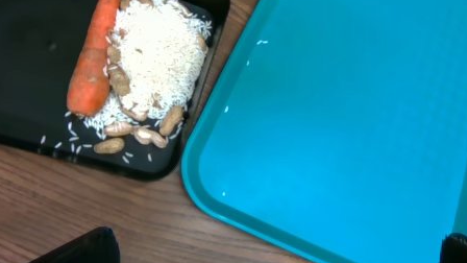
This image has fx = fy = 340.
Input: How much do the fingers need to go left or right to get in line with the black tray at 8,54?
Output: 22.2 centimeters left
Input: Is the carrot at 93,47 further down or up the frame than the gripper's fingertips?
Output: up
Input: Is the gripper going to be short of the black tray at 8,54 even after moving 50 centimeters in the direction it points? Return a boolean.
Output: false
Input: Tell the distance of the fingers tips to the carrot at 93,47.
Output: around 25.1 centimeters
